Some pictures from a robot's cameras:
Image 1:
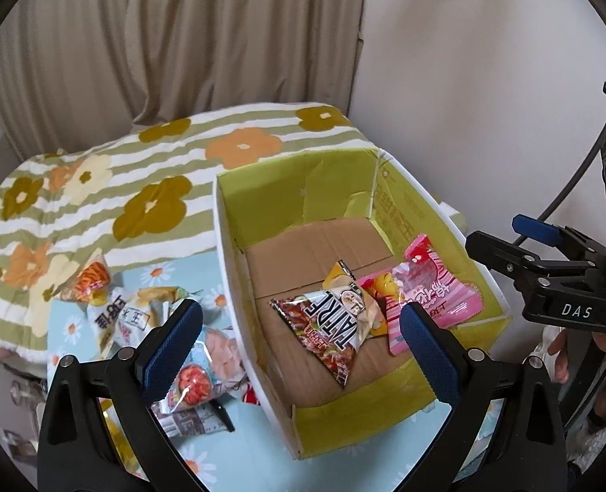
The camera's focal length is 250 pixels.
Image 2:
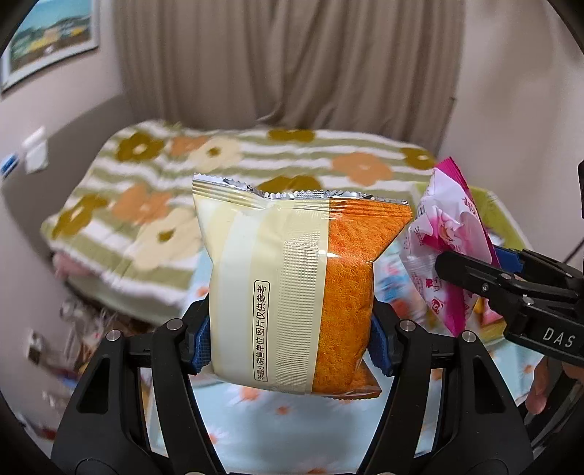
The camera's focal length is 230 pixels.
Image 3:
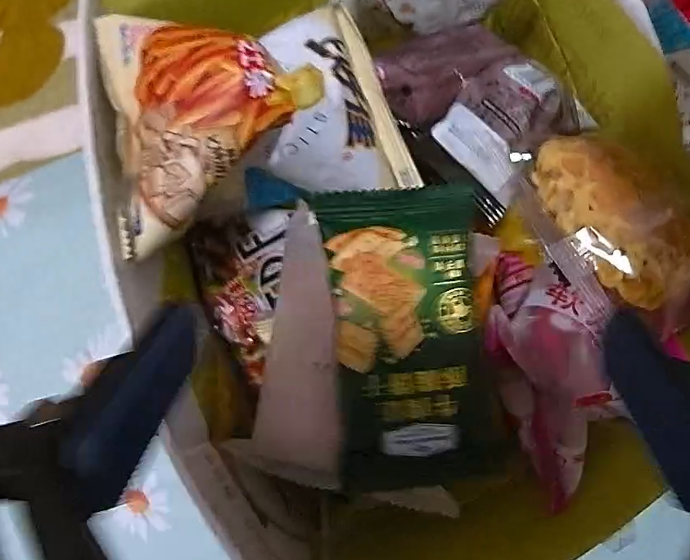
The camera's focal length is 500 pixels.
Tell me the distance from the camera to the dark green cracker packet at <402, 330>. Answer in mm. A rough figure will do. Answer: 161
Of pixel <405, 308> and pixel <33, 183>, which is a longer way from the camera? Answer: pixel <33, 183>
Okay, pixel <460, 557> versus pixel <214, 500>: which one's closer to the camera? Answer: pixel <214, 500>
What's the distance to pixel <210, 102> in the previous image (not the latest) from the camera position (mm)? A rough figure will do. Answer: 1260
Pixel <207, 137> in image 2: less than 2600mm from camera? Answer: Yes
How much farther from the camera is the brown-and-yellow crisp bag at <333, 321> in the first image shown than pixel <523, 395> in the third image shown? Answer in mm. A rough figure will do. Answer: 60
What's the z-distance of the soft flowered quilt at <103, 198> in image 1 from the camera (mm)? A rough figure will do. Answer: 665
